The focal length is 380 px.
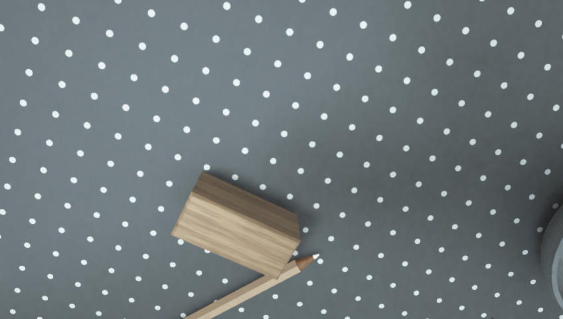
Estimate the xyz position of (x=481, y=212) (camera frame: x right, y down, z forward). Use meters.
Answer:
(0.133, 0.035, 0.251)

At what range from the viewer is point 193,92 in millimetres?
222

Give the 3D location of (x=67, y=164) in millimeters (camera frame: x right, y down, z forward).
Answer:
(-132, 3, 233)

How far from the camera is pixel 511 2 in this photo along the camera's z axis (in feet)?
0.695

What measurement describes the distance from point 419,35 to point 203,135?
139mm

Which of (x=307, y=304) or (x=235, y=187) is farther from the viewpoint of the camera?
(x=307, y=304)

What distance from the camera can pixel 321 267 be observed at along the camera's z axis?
0.261m

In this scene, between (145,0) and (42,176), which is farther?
(42,176)

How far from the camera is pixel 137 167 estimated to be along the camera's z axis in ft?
0.771

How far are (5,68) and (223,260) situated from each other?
0.173 metres

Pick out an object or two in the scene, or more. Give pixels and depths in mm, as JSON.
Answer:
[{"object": "pencil", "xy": [251, 290], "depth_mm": 254}, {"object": "block", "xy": [238, 226], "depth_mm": 209}]

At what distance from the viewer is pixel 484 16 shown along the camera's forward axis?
21.4 centimetres

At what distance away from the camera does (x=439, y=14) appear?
0.698 feet

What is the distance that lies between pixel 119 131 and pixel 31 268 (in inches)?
4.61

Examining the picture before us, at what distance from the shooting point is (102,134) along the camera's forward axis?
22.8cm

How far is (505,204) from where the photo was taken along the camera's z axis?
250mm

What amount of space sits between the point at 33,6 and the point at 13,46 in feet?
0.084
